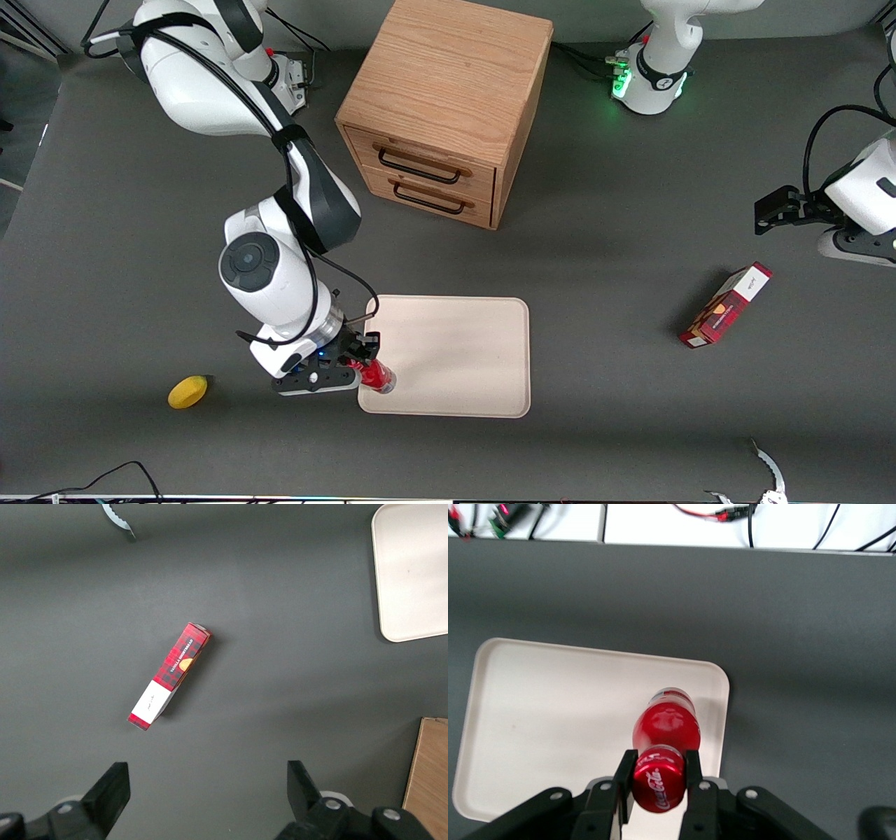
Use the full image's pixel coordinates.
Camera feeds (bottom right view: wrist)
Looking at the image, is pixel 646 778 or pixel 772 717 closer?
pixel 646 778

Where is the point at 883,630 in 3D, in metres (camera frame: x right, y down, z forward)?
(0.281, -0.057, 0.360)

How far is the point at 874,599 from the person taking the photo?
0.364 metres

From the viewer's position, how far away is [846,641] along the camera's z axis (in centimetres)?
36.4

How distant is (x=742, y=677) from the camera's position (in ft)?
1.225

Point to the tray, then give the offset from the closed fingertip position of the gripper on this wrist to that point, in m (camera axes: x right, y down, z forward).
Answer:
[553, 713], offset (-0.169, 0.008, 0.241)

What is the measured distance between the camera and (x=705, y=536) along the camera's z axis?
40.2 centimetres

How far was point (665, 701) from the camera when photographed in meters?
0.198

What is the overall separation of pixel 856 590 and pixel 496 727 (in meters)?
0.557

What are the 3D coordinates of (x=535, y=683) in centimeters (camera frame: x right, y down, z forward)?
(-20.9, 1.7, 40.2)

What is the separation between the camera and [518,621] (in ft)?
1.348

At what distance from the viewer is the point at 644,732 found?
0.171 metres

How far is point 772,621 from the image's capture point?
1.229ft

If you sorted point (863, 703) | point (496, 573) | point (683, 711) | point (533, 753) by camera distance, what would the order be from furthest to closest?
1. point (496, 573)
2. point (533, 753)
3. point (863, 703)
4. point (683, 711)

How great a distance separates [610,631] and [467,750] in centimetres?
28.4

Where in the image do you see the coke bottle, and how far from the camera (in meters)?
[662, 745], 0.137 meters

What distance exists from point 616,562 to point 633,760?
344 millimetres

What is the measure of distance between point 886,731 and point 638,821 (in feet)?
1.162

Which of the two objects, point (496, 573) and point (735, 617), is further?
point (496, 573)
